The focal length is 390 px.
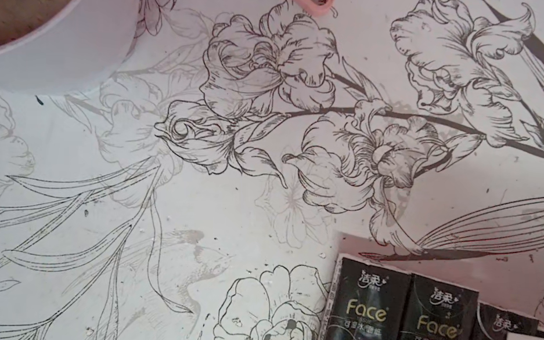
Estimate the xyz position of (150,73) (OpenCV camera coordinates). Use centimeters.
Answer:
(-7.8, -5.7, 25.9)

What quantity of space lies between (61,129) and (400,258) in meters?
0.236

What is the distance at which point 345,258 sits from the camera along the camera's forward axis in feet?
0.803

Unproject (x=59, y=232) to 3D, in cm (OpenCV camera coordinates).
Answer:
(-13.2, 3.7, 24.2)

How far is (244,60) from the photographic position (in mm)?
267

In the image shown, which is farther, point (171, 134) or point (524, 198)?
point (524, 198)

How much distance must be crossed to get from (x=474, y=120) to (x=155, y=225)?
22.9 cm

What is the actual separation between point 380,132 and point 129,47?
17.1 cm

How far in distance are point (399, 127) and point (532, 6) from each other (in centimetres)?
13.2

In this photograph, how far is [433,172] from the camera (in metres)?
0.274

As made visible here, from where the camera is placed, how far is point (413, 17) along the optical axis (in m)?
0.283

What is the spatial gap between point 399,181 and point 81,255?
0.699 feet

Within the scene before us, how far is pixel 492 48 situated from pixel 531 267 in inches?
5.90

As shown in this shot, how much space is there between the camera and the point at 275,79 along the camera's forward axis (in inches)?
10.54

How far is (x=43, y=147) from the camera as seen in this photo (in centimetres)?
24.7

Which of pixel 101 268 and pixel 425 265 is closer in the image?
pixel 101 268

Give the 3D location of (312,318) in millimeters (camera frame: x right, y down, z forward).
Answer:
(27, 95, 258)

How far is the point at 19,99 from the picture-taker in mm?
249

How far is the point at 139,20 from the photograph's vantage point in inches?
10.34

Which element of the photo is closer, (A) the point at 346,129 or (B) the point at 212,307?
(B) the point at 212,307

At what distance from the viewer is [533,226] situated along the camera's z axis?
0.919 feet
